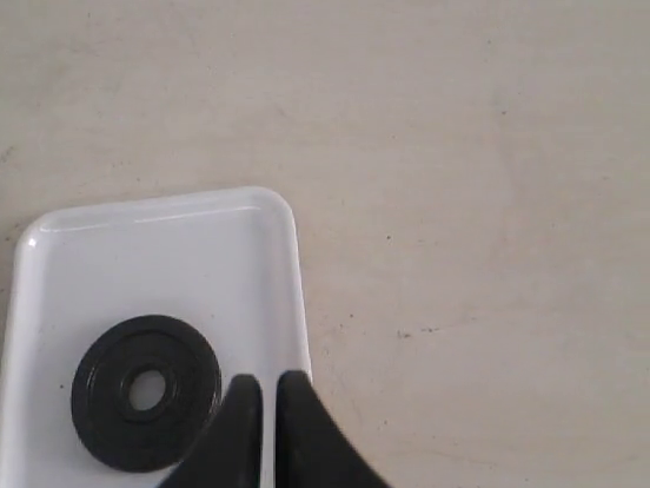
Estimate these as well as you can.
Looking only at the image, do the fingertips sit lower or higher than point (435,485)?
Higher.
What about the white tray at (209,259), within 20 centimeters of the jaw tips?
No.
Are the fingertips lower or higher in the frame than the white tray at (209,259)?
Lower.
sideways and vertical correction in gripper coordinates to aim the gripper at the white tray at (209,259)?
Left: 4.0 centimeters, down: 6.9 centimeters.
